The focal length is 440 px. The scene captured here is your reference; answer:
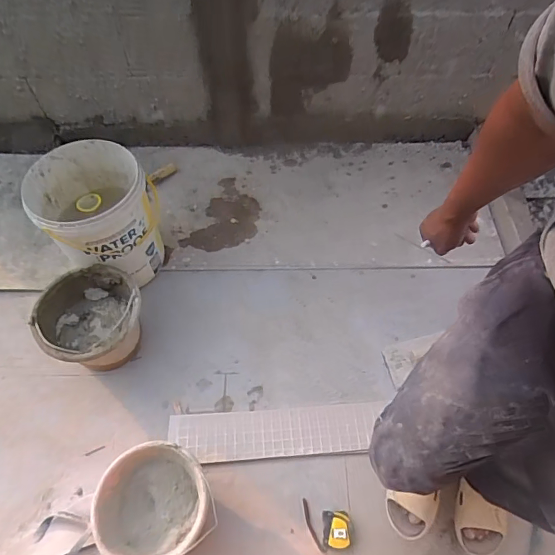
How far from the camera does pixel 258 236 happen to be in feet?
4.982

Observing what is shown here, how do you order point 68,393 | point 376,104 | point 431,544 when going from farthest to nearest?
point 376,104 → point 68,393 → point 431,544

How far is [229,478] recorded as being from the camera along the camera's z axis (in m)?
1.077

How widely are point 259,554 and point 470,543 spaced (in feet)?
1.594

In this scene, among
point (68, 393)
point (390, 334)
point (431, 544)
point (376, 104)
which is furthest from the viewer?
point (376, 104)

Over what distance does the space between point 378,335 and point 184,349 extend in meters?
0.594

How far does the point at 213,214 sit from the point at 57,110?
0.674 metres

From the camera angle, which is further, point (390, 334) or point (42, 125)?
point (42, 125)

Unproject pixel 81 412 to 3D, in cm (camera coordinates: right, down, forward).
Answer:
(-53.5, 36.8, 118.5)

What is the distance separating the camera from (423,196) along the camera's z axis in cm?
152.7

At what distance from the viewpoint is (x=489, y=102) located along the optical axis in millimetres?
1479

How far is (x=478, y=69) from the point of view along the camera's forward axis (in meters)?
1.395

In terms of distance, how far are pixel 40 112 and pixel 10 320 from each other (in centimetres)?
75.3

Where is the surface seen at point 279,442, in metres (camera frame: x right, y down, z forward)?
(0.005, 0.420, 1.110)

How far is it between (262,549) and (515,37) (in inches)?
61.61

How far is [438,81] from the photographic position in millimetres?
1453

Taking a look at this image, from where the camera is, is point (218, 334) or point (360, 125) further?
point (360, 125)

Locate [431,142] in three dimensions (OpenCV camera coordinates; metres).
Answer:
(0.568, -0.500, 1.610)

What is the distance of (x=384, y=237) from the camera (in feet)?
4.892

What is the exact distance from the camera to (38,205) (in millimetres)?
1238

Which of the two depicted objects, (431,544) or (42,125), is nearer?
(431,544)

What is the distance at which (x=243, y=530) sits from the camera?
1026mm

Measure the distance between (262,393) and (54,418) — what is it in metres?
0.567
